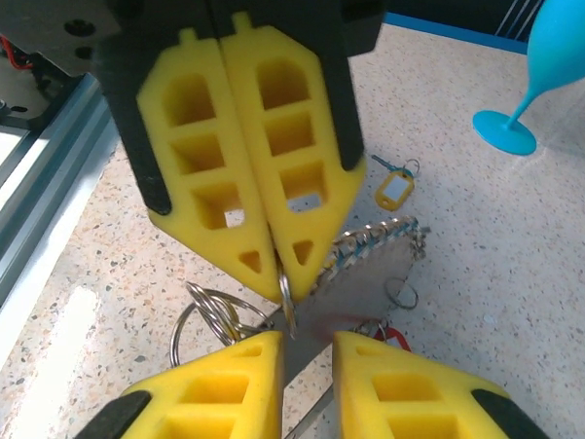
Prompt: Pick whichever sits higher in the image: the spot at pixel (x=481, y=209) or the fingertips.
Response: the spot at pixel (x=481, y=209)

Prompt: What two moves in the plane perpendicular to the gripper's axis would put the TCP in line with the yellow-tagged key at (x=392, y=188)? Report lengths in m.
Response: right: 0.073 metres and down: 0.055 metres

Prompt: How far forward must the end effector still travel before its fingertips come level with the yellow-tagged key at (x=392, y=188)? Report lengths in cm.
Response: 23.0 centimetres

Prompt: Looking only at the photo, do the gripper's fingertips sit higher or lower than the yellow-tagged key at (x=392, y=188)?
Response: lower

